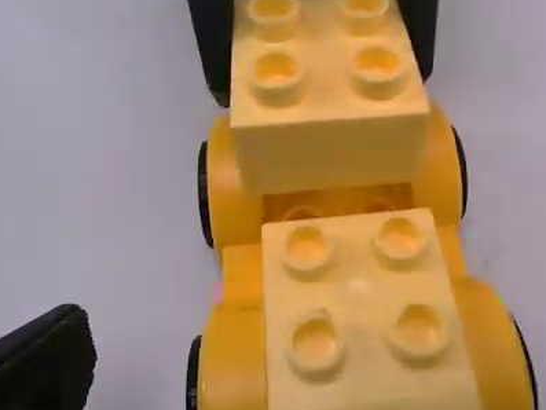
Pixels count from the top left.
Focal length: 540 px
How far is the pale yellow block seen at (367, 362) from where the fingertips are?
~13 millimeters
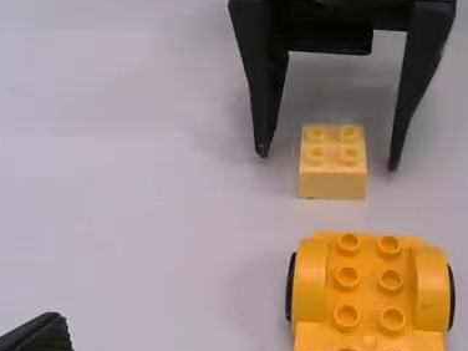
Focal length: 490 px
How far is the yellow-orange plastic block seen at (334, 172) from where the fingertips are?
~140 millimeters
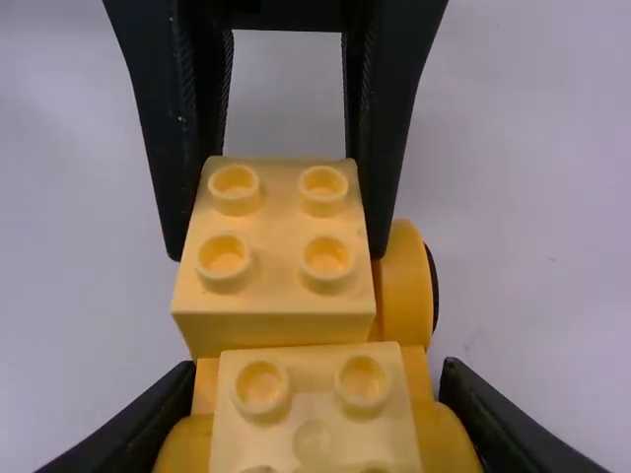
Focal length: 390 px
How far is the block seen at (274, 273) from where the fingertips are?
~42 millimeters
